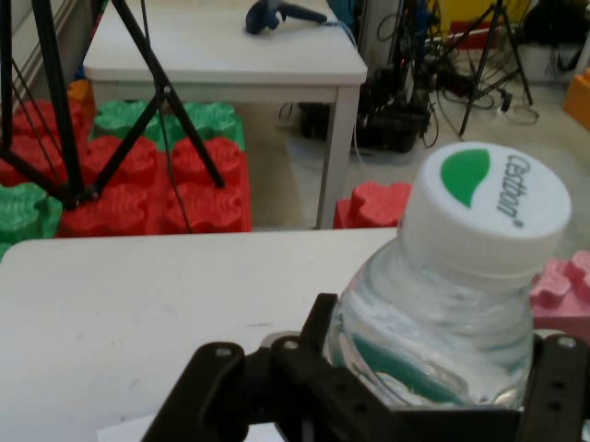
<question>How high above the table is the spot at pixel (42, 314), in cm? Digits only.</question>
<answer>0.0</answer>
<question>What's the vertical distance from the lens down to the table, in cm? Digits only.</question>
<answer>47.3</answer>
